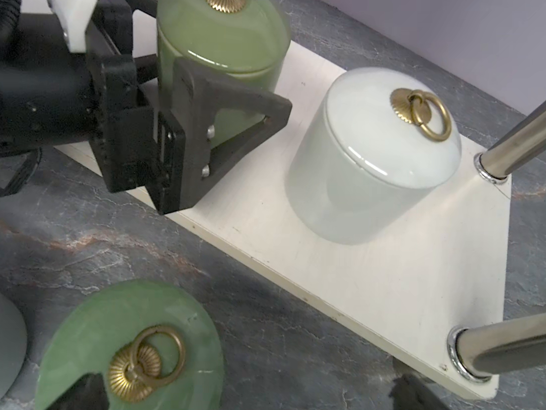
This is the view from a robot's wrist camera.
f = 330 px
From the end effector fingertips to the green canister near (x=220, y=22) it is 5.8 inches.
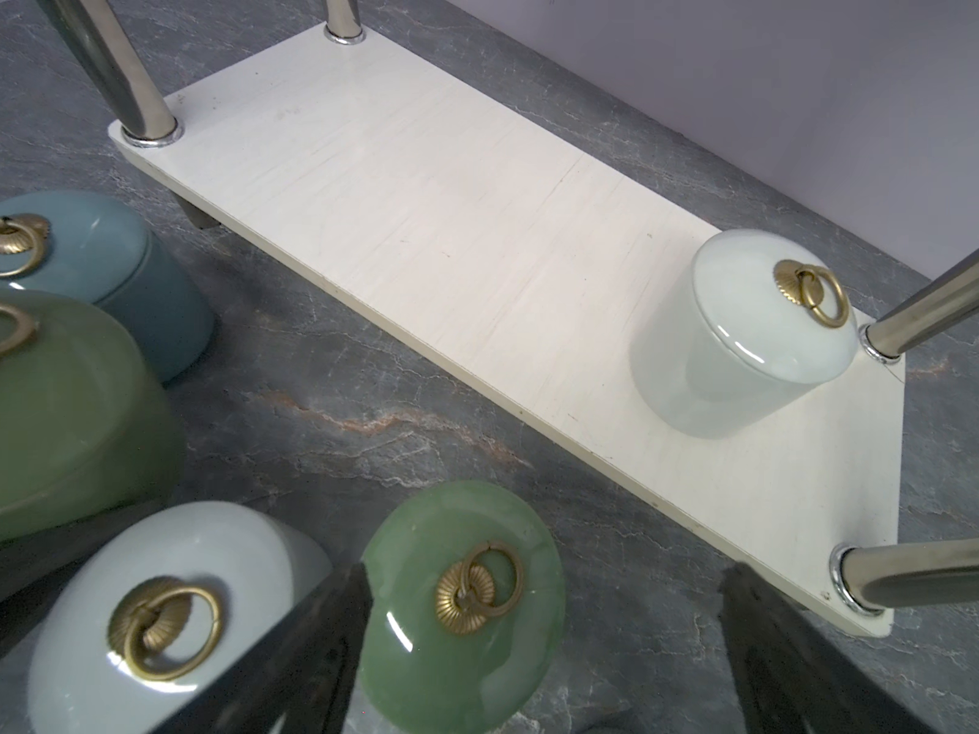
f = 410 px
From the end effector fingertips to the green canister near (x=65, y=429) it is 6.7 inches.
